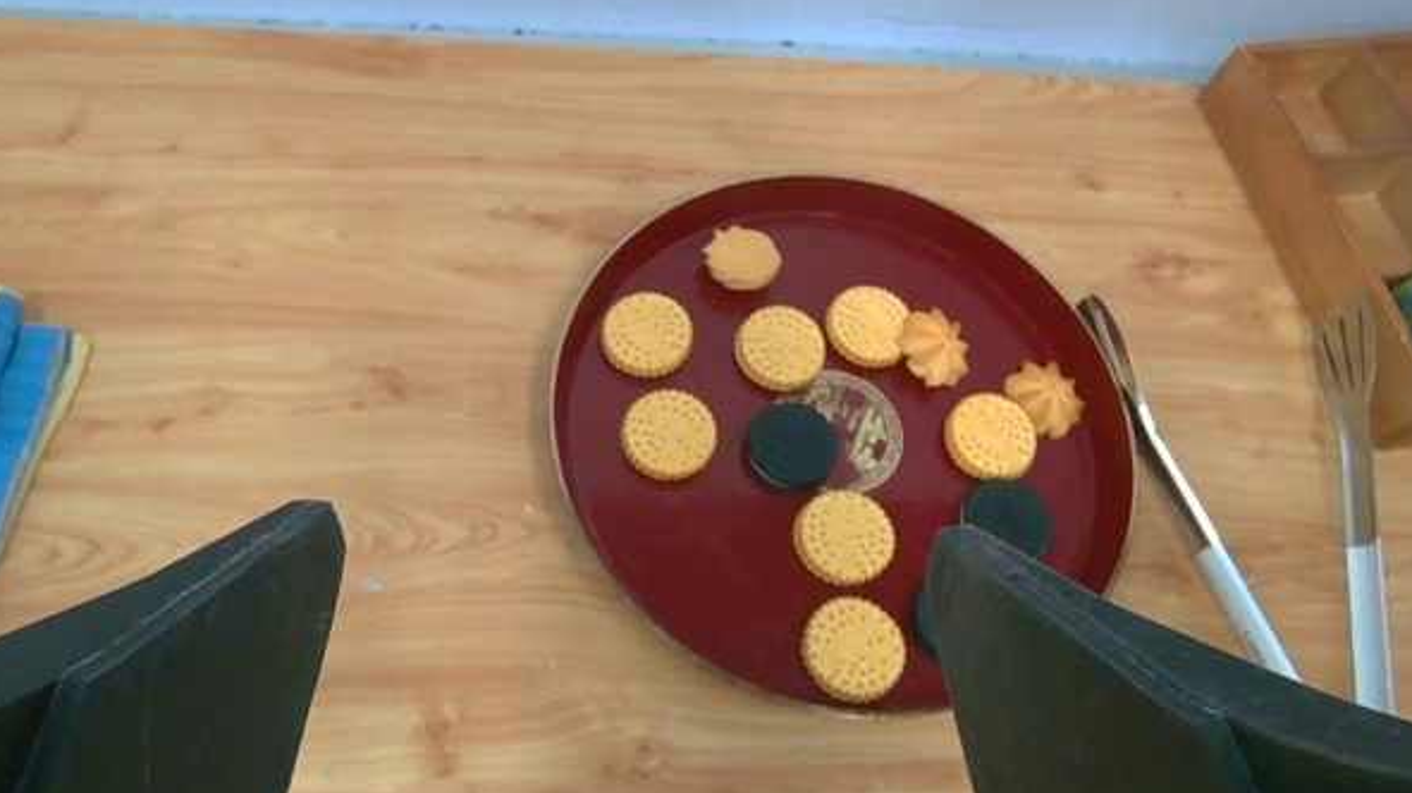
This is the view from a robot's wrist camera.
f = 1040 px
Q: To grasp the golden cookie near <851, 641>, what opening width is needed? Reply in plain English.
A: For the golden cookie near <851, 641>, the width is 5cm.
Q: Camera-to-dark red plate near <689, 538> range? Reply in plain English.
A: The dark red plate near <689, 538> sits 51cm from the camera.
